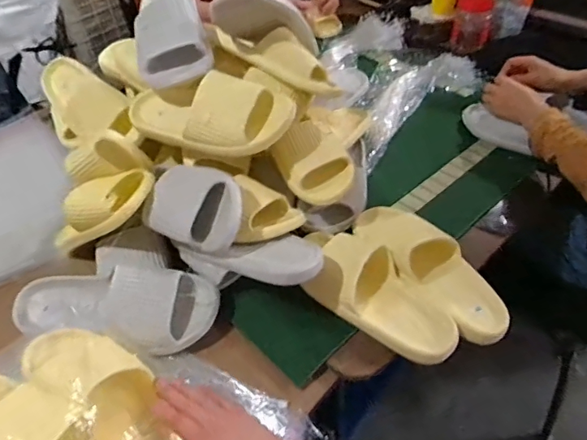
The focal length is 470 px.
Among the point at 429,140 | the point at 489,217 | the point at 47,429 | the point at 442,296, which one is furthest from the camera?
the point at 429,140

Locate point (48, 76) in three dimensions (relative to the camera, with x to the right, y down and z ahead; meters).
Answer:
(-0.452, -0.265, 0.896)

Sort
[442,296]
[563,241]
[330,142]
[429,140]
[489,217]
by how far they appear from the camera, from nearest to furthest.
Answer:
[442,296] < [330,142] < [489,217] < [563,241] < [429,140]

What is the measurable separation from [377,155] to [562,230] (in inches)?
15.92

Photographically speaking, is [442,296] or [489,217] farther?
[489,217]

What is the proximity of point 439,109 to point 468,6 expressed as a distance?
49.6cm

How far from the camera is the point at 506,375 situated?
3.869 feet

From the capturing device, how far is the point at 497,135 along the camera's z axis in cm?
93.6

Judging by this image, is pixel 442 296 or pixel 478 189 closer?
pixel 442 296

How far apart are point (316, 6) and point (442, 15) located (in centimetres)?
35.9

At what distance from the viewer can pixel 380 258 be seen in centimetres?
64.7

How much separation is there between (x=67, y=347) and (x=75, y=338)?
0.012m

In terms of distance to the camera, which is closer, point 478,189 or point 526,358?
point 478,189

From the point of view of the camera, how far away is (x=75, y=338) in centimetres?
54.1

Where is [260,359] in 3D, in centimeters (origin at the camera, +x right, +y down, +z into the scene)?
(-4.6, 19.5, 66.1)

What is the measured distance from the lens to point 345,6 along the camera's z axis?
170.5 cm

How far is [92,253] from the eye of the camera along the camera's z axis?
0.754 meters

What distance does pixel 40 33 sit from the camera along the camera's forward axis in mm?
1275

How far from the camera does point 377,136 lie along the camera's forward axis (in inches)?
36.62

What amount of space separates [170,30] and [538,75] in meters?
0.750

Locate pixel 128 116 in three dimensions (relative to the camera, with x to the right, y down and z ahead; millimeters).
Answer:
(-257, -162, 751)

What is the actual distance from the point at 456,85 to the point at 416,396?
0.819 m

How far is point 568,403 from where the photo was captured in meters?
1.185
